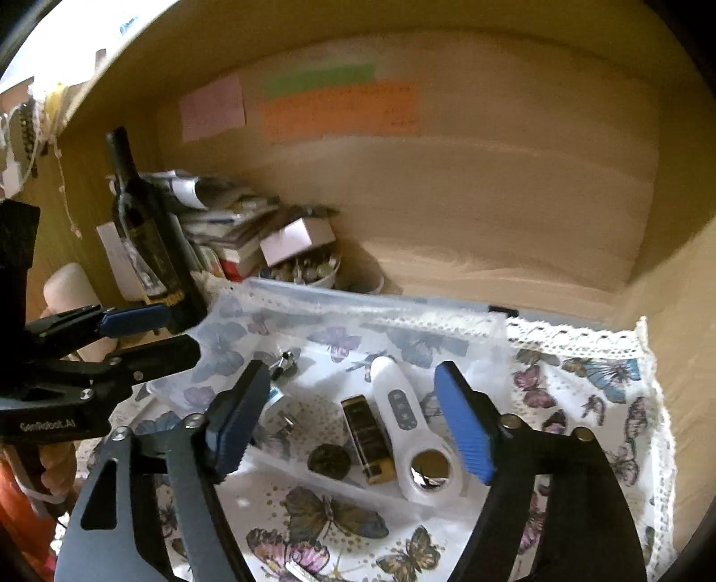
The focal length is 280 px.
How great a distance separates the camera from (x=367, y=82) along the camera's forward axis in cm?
23.8

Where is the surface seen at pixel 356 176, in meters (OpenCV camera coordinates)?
(0.006, -0.148, 0.316)

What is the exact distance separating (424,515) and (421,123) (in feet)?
1.181

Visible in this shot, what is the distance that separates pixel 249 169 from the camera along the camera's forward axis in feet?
1.173

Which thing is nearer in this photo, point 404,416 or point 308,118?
point 404,416

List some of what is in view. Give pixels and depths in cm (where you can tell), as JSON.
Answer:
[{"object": "clear plastic bin", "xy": [497, 327]}, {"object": "dark round cap", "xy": [330, 460], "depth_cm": 19.0}, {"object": "dark amber-ended bottle", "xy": [369, 437], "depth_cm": 19.4}, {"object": "round window", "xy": [430, 469]}]

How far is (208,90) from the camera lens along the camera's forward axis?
0.288m

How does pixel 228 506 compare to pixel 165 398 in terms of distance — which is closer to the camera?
pixel 228 506

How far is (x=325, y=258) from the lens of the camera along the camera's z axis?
1.140 feet

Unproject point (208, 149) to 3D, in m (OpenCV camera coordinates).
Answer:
(-0.230, -0.238, 0.356)

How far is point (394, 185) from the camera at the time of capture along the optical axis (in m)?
0.307

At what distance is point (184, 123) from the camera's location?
335mm

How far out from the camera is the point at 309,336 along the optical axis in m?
0.307

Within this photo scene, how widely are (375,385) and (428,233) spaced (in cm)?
19.7

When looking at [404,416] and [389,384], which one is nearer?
[404,416]

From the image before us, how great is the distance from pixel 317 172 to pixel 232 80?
0.199 meters

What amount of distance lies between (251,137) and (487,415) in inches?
16.02

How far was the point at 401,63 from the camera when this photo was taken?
21.2 centimetres
